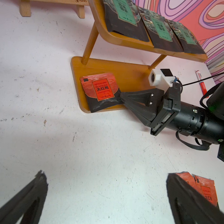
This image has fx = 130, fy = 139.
**Question:** how far left-right is the orange bag seen at (101, 90) relative to the hand
[millimeters]
**Answer:** Looks like 11 mm to the left.

**Question:** How far does the arm still need to advance before the fingertips are even with the orange bag seen at (101, 90)? [millimeters]
**Answer:** It's 198 mm.

